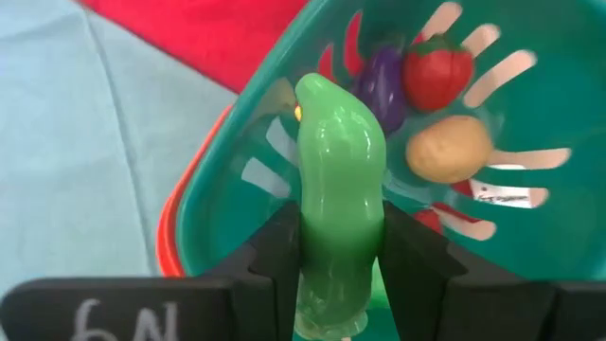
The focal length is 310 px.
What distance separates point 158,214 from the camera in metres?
0.215

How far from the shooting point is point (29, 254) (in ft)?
0.686

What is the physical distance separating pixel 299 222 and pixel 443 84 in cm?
15.0

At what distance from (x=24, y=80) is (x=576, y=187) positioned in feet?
1.160

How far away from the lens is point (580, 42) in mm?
157

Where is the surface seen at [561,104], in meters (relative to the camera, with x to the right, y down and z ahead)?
(0.150, -0.037, 0.175)

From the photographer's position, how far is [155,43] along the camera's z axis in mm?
225

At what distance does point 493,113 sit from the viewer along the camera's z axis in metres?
0.216

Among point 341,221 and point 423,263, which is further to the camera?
point 341,221

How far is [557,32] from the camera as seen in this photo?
0.533ft

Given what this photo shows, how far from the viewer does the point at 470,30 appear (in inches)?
7.49

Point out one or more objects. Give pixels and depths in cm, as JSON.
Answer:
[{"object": "strawberry", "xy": [437, 70], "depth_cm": 18.8}, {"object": "potato", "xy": [448, 150], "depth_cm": 19.2}, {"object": "green cucumber", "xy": [338, 180], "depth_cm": 8.5}, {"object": "eggplant", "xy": [381, 80], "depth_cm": 19.9}]

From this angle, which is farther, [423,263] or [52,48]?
[52,48]

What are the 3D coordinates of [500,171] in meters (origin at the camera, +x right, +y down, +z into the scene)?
(0.132, 0.002, 0.203)

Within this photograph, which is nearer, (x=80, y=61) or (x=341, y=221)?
(x=341, y=221)

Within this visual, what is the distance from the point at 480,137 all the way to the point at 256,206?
0.149m

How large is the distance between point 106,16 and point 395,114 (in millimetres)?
223

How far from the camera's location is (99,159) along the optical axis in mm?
218
